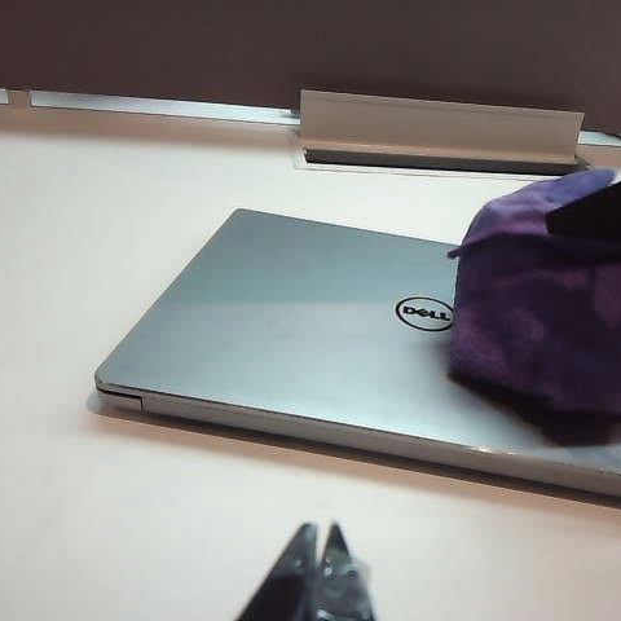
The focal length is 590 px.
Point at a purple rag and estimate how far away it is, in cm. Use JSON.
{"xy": [569, 322], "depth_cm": 29.5}
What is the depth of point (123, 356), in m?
0.303
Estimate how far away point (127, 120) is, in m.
0.675
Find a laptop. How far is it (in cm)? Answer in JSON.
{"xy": [303, 329], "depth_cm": 34.4}
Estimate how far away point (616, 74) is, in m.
0.769
